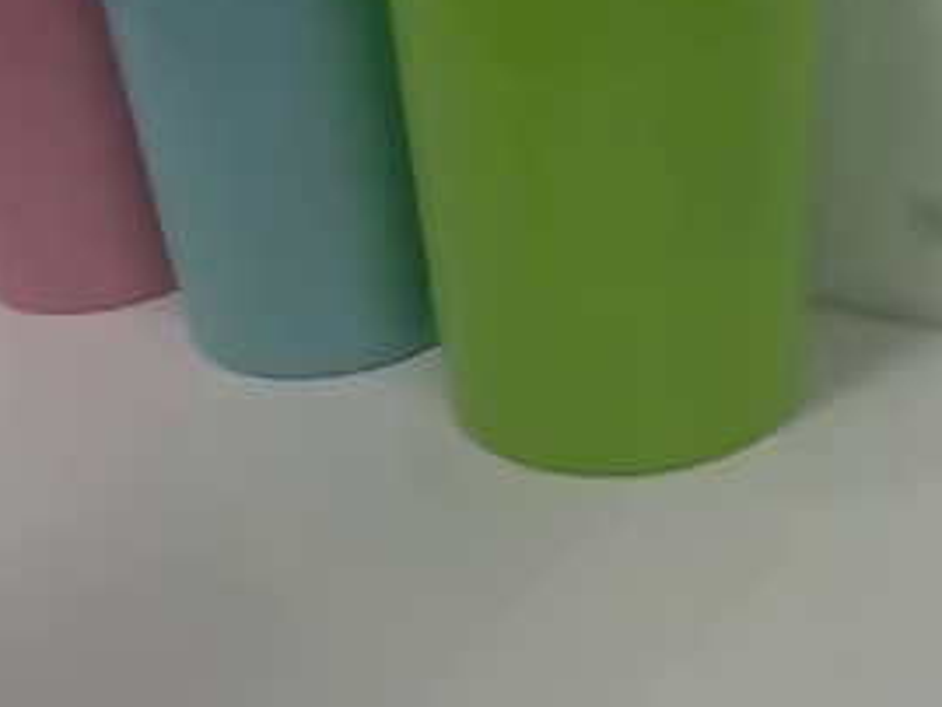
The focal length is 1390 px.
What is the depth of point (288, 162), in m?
0.58
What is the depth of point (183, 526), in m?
0.56
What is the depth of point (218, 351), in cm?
66.3
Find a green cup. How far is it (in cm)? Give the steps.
Position in the image: (607, 71)
Endpoints: (417, 167), (814, 101)
Span in pixels = sqrt((814 - 417)^2 + (167 - 101)^2) = 402 px
Physical span: about 14.2 cm
Depth = focal length * physical span / span in pixels = 1390 * 14.2 / 402 = 49.1 cm
